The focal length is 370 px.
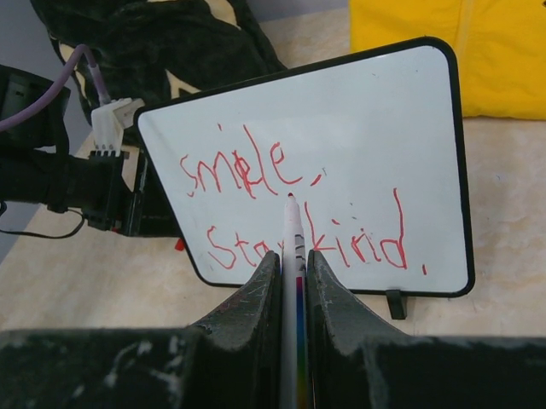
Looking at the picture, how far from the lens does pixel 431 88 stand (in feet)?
0.791

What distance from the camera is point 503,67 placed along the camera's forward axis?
0.389 metres

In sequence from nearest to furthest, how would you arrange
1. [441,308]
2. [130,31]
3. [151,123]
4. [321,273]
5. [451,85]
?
1. [321,273]
2. [451,85]
3. [441,308]
4. [151,123]
5. [130,31]

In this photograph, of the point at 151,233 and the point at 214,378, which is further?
the point at 151,233

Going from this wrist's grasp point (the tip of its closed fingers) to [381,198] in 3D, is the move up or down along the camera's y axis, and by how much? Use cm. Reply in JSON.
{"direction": "up", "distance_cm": 2.6}

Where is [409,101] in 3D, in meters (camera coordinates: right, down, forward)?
(0.096, -0.072, 0.251)

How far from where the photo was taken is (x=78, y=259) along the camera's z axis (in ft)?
2.040

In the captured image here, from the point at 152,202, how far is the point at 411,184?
0.297 m

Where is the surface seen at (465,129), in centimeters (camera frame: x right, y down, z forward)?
(22.5, -8.7, 41.1)

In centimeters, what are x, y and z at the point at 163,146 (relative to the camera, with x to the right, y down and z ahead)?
(-10.7, -5.8, 37.6)

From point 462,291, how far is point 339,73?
0.205 m

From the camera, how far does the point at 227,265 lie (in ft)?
1.347

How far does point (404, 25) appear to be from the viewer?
47.6cm

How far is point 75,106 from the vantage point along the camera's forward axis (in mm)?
828

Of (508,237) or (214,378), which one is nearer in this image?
(214,378)

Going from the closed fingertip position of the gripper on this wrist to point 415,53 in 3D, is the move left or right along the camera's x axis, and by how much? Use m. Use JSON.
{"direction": "right", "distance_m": 0.084}

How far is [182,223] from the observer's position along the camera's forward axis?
1.356 feet

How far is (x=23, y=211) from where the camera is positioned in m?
0.763

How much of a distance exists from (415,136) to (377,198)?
0.194 ft

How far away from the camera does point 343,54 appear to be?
1.907 ft

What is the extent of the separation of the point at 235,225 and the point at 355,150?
0.153 metres

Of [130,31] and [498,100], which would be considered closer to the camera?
[498,100]

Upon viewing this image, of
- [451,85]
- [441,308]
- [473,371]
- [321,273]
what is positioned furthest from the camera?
[441,308]

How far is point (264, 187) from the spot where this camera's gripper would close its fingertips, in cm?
19.8

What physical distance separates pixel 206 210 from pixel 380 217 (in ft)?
0.591

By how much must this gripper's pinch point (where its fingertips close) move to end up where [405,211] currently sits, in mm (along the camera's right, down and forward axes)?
(97, -16, 140)
